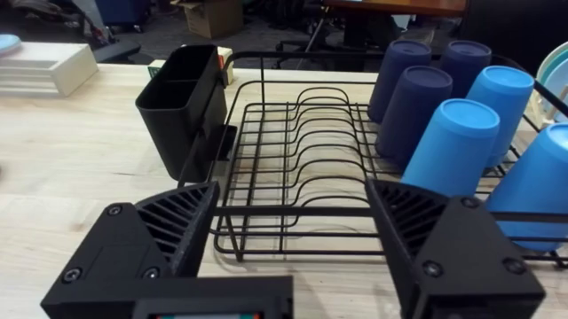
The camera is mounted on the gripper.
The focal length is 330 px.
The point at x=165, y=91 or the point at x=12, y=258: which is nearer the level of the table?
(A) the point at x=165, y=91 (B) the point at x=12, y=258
(B)
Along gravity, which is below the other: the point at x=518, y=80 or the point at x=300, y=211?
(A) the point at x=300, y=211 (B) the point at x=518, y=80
(A)
